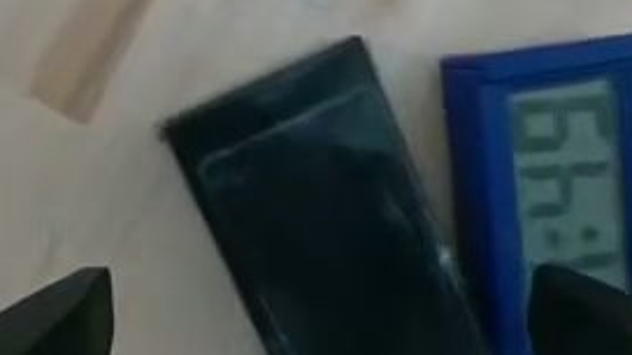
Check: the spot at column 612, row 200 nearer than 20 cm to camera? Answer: yes
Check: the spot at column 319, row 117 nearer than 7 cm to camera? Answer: no
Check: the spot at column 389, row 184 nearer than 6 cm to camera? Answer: no
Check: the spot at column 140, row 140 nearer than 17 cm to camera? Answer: yes
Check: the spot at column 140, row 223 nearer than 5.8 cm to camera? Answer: no
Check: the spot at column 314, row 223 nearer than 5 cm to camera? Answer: no
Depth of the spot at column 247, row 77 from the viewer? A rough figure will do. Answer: Its depth is about 13 cm.
